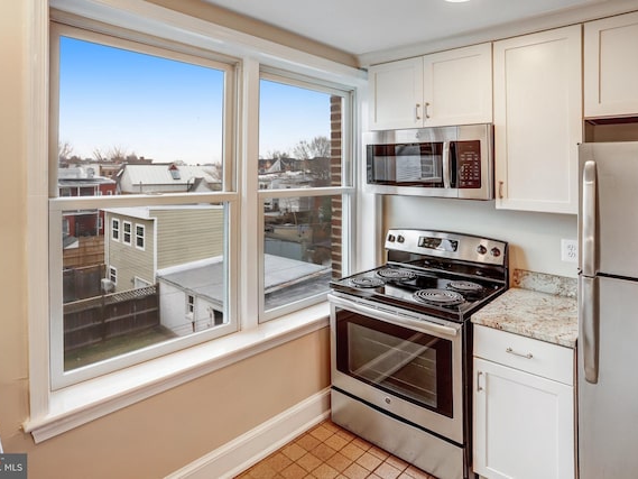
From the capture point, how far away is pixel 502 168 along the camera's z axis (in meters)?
2.23

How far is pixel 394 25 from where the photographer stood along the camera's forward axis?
85.5 inches

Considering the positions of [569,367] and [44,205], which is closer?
[44,205]

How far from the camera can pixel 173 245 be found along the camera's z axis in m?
2.05

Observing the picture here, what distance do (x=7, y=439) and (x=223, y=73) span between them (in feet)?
5.98

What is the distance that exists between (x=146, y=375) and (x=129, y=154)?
3.21 feet

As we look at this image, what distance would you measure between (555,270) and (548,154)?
662mm

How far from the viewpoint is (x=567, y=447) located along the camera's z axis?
5.80 ft

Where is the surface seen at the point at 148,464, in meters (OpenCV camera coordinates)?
(-0.74, 0.97, 1.80)

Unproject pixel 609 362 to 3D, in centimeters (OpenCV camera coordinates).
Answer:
(110, 47, 162)

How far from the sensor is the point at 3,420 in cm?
141

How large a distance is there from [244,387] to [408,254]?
4.48 feet

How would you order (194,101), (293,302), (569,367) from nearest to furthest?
(569,367)
(194,101)
(293,302)

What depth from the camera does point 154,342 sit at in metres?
2.00

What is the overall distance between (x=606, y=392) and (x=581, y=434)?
0.22 m

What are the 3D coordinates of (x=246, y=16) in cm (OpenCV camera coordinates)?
(-36, -109, 205)

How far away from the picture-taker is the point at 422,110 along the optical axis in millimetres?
2472

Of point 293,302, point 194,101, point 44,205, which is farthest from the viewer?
point 293,302

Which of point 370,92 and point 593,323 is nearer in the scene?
point 593,323

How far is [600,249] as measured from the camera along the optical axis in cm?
161

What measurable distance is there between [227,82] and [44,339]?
4.81ft

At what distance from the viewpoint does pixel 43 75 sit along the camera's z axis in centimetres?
144

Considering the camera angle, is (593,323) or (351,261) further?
(351,261)
